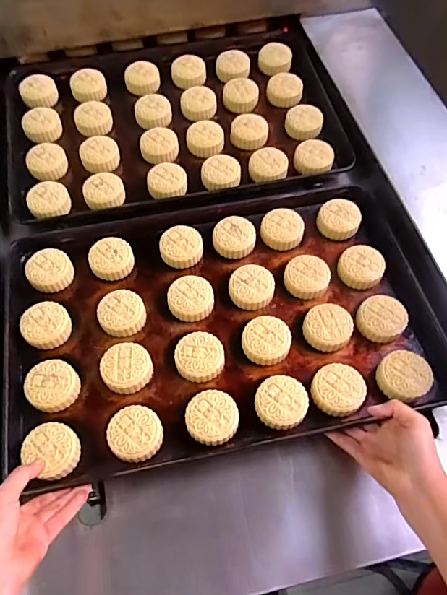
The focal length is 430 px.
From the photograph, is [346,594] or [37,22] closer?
[37,22]

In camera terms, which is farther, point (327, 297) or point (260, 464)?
point (327, 297)

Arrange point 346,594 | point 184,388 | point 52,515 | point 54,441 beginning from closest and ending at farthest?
point 52,515 → point 54,441 → point 184,388 → point 346,594

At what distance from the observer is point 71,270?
0.679 metres

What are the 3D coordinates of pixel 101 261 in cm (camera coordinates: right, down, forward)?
(-18.8, -5.2, 67.0)

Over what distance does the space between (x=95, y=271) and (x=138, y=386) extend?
0.209 metres

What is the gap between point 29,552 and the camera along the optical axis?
1.277ft

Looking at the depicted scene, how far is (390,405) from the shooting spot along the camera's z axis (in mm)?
495

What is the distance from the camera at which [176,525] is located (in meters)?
0.513

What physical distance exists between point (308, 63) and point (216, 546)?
88.6 centimetres

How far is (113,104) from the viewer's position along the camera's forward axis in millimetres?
893

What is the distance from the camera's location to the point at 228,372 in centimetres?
60.0

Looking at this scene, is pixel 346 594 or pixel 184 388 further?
pixel 346 594

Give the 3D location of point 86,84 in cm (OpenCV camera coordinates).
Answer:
(-26.8, -40.9, 88.1)

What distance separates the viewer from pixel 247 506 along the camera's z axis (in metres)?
0.527

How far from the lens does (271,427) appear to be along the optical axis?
21.48 inches

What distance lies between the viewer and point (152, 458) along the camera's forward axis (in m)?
0.530

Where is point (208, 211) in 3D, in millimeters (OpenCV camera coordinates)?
(-25, -137, 730)

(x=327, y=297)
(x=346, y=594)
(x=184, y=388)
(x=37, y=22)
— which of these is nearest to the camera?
(x=184, y=388)

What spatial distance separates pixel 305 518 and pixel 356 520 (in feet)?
0.202

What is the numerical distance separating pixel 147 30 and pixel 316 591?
1.434 meters

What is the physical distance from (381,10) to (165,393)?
95.2 cm

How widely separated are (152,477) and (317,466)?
8.48 inches
